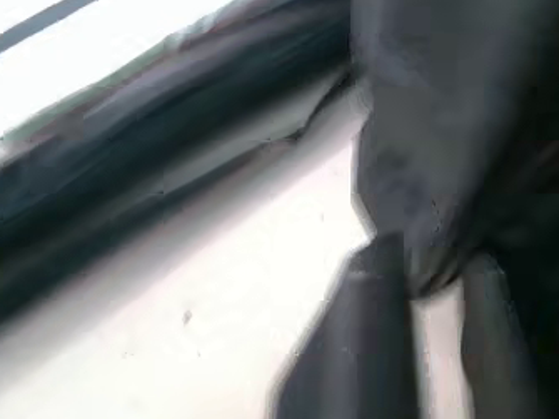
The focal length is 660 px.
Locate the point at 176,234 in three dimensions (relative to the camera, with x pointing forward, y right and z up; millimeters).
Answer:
(308, -46, -11)

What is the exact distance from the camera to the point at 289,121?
0.33 meters

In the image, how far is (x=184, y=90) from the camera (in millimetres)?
348

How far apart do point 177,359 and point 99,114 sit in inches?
6.55

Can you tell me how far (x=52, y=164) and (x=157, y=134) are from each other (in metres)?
0.05

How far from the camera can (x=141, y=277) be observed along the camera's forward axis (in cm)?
29.0

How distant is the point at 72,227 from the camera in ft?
1.13

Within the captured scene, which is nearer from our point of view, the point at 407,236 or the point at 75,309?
the point at 407,236

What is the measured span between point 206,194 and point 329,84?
0.09 meters

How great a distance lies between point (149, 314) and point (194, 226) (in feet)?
0.18

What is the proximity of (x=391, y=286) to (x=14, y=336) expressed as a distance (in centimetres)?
26.7

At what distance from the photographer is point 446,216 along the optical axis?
92 mm

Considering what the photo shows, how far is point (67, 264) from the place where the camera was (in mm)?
313

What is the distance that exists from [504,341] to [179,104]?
29.6 cm

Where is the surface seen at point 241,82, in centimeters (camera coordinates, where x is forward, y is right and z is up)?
(35.0, -1.9, 6.6)

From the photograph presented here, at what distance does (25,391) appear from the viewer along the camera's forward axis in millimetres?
265

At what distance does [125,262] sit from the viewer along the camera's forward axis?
309mm

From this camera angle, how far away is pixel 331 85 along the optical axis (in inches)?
13.38

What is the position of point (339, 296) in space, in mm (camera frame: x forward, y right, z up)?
(81, 7, -11)
